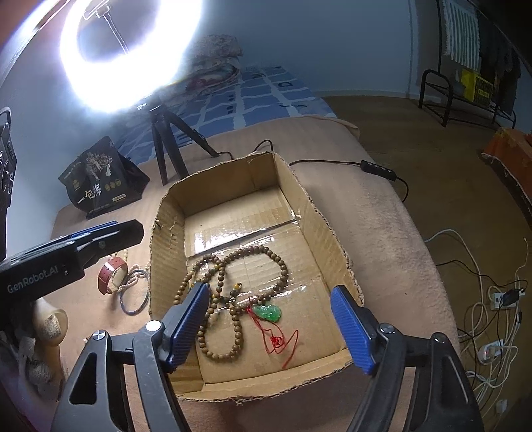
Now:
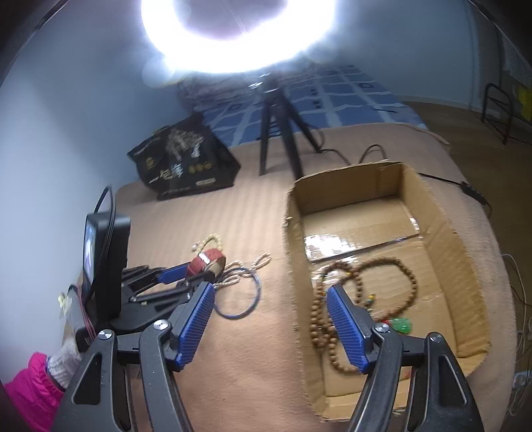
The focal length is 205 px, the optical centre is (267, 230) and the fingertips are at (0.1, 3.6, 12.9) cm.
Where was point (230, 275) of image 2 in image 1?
[131, 278]
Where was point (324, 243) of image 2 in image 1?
[199, 240]
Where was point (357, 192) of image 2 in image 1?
[232, 188]
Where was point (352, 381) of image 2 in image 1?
[223, 368]
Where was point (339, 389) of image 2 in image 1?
[214, 376]
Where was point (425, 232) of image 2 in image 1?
[297, 216]
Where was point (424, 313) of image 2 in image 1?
[297, 300]
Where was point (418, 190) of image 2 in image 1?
[286, 176]
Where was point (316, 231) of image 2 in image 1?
[194, 229]
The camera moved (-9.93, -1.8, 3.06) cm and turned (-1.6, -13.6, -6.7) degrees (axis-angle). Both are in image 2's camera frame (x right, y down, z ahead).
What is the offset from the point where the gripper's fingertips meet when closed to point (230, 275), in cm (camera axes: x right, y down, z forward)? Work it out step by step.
Same point in image 1: (131, 278)
Lens distortion: too large to triangulate
Estimated depth ~ 27.5 cm
Right of the camera ~ -5.2 cm
Down from the camera ~ 6.2 cm
From the fingertips = (right, down, depth) - fingertips = (-5.2, 6.2, 27.5) - (0.1, 3.6, 12.9) = (-5.3, 2.6, 14.6) cm
Between the fingers? no
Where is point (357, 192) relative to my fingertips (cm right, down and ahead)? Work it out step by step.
Same point in image 1: (232, 188)
Lens distortion: too large to triangulate
Estimated depth ~ 26.2 cm
Right of the camera ~ 12.4 cm
Down from the camera ~ -5.3 cm
From the fingertips = (right, down, depth) - fingertips = (12.4, -5.3, 26.2) - (0.1, 3.6, 12.9) = (12.3, -8.9, 13.3) cm
Between the fingers? no
